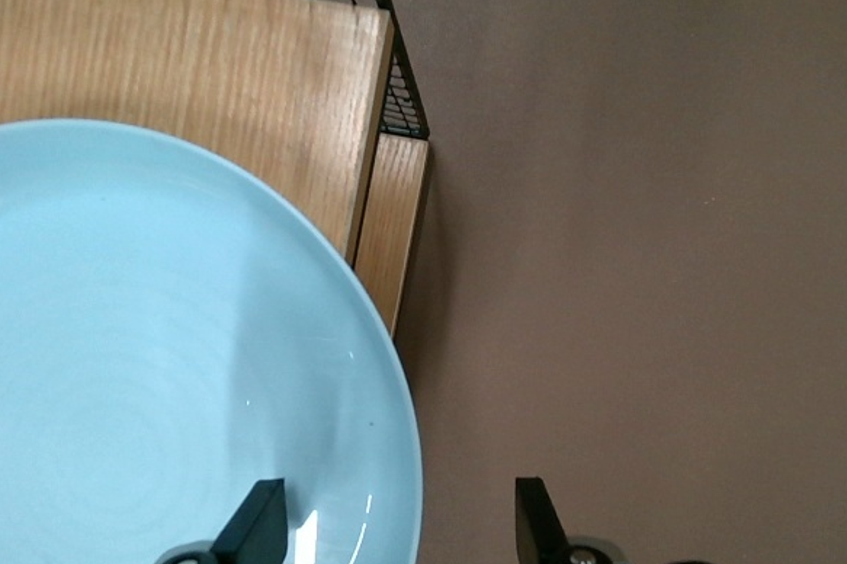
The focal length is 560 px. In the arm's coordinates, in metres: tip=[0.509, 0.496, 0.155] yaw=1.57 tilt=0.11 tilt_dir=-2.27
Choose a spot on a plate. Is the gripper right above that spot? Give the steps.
Plate: pixel (144, 383)
Spot straight below the gripper: (399, 500)
Offset right in the picture ≈ -0.070 m
Offset up in the picture ≈ 0.036 m
Picture right, in the arm's axes = (cos(yaw), sin(yaw)) = (cos(1.57), sin(1.57)) = (0.001, 1.000)
Picture up, in the arm's axes = (-sin(yaw), cos(yaw)) = (-1.000, 0.001)
Move = offset right * picture right + offset up * picture up = -0.070 * (0.001, 1.000) + 0.036 * (-1.000, 0.001) = (-0.036, -0.070) m
New position = tip + move = (0.509, 0.496) + (-0.036, -0.070) = (0.473, 0.426) m
Distance to move = sqrt((-0.036)^2 + (-0.070)^2) = 0.079 m
Lined up (within 0.02 m)? 0.079 >= 0.02, so no
